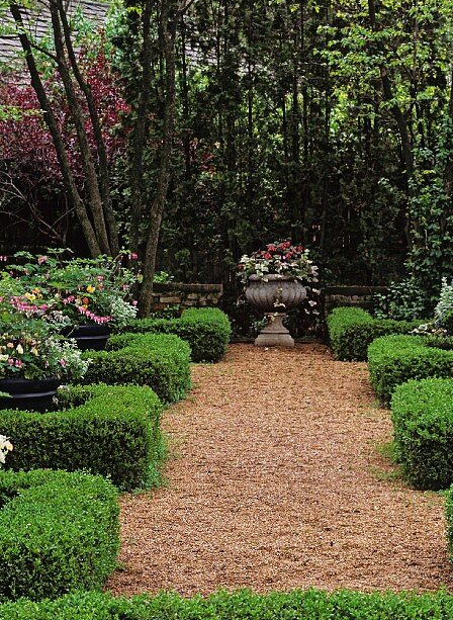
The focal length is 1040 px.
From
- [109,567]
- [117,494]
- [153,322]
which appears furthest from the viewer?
[153,322]

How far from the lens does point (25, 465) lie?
17.6 ft

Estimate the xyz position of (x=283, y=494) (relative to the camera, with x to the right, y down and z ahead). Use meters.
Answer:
(0.30, 0.98, 5.53)

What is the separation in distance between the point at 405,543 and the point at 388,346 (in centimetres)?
400

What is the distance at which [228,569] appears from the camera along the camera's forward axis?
14.2ft

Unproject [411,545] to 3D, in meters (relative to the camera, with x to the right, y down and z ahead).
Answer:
(0.82, 1.05, 4.59)

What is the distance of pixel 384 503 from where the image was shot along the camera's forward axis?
5284mm

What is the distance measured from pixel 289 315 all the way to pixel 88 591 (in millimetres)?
9172

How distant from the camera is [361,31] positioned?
36.0ft

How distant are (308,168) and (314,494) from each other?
25.1 feet

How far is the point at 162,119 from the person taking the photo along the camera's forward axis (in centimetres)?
1229

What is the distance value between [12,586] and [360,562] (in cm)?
154

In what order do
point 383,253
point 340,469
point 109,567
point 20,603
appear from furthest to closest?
point 383,253
point 340,469
point 109,567
point 20,603

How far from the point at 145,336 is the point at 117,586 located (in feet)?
16.3

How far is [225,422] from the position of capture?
7483mm

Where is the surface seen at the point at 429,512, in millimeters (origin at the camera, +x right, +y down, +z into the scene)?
(1003, 1001, 5086)

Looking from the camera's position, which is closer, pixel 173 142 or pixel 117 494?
pixel 117 494

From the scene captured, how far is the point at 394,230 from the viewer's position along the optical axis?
12285mm

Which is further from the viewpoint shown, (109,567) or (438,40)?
(438,40)

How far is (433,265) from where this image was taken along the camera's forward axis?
10.8m

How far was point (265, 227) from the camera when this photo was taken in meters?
12.8

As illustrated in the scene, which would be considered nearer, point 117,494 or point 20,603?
point 20,603

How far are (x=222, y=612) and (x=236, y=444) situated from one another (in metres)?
3.59
